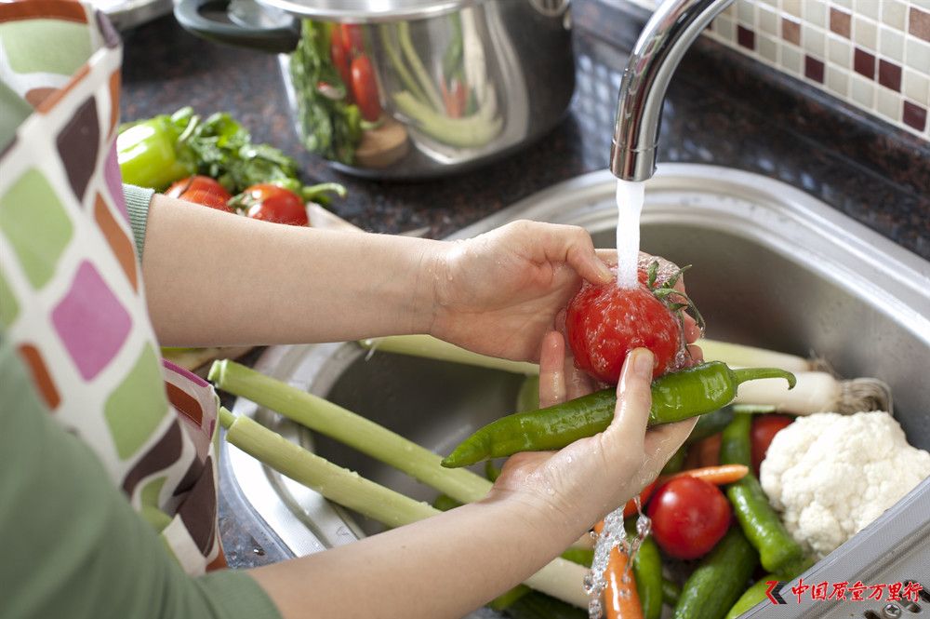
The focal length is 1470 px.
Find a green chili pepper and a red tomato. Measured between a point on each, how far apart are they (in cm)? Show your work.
Green chili pepper: pixel (599, 411), depth ≈ 84.0 cm
Red tomato: pixel (621, 329), depth ≈ 82.6 cm
Offset across the image ≈ 4.8 cm
Depth offset = 84.0 - 82.6 = 1.4 cm
Straight-line distance = sqrt(offset across the image^2 + depth offset^2) = sqrt(4.8^2 + 1.4^2) = 5.0 cm
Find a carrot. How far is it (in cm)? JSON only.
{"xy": [711, 474], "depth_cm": 97.0}
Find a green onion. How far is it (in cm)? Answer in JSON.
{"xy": [373, 495], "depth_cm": 92.4}
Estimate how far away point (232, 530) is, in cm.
89.8
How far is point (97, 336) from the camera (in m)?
0.620
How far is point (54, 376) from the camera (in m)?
0.610
